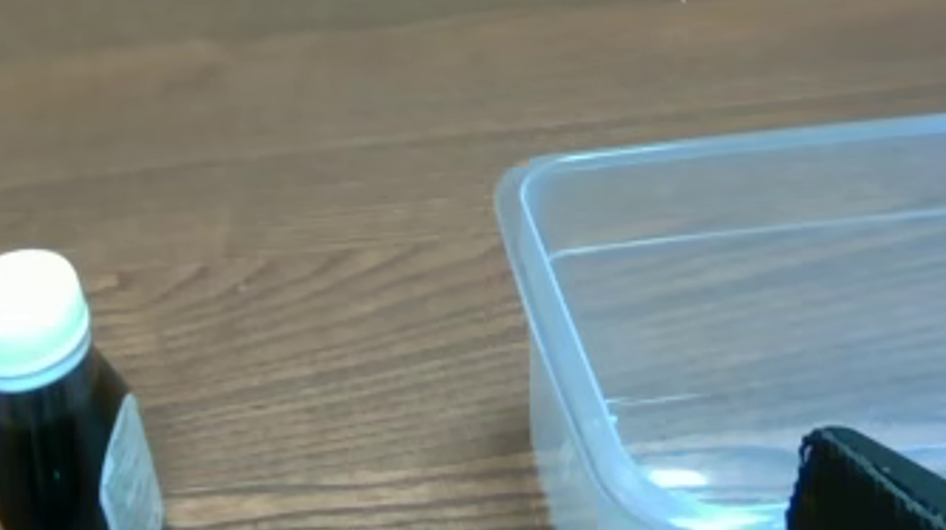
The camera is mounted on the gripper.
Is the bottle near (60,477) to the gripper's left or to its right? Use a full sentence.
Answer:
Compared with the jaws, the bottle near (60,477) is off to the left.
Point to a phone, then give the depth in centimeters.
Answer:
I can't tell, because I don't see any phone.
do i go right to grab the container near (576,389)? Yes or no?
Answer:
Yes
